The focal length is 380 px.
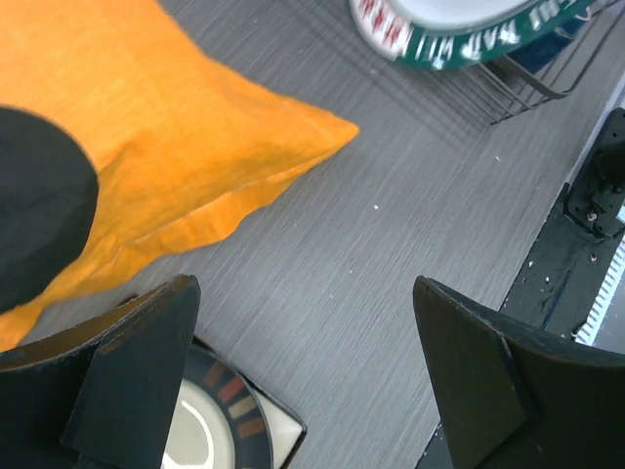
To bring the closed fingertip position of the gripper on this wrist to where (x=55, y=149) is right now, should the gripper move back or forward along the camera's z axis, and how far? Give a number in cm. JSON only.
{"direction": "forward", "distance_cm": 9.2}

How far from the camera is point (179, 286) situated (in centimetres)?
12.9

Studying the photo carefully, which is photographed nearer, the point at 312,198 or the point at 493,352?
the point at 493,352

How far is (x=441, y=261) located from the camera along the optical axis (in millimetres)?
442

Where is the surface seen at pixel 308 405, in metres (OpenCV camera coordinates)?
(-0.005, 0.168, 0.379)

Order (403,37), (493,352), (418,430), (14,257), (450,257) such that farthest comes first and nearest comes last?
(450,257) → (418,430) → (403,37) → (14,257) → (493,352)

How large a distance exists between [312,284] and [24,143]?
0.268 m

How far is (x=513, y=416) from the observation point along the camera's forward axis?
0.078m

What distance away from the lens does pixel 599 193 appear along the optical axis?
50.1cm

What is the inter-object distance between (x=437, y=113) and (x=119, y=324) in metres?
0.472

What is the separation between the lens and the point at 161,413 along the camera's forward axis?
112mm

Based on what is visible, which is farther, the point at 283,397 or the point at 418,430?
the point at 418,430

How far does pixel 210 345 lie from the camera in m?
0.368

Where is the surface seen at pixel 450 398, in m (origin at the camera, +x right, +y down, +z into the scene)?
(0.040, 0.047, 0.111)

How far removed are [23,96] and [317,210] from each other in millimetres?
267

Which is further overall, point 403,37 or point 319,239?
point 319,239

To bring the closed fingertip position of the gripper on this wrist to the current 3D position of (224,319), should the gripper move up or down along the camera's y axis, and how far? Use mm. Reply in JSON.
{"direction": "down", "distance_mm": 63}

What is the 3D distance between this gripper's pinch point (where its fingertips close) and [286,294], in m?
0.250

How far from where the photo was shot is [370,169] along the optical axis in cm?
44.3

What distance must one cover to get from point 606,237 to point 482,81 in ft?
0.864

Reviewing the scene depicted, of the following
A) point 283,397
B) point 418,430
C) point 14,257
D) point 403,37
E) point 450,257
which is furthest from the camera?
point 450,257

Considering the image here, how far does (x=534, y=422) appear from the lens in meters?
0.071

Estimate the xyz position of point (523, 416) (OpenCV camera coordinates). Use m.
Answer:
(0.041, 0.035, 0.074)

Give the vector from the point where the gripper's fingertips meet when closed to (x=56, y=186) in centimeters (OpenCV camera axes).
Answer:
(-16.4, -5.1, 9.7)

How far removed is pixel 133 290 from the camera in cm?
36.1

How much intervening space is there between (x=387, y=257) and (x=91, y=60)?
321 millimetres

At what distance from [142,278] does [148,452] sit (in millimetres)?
289
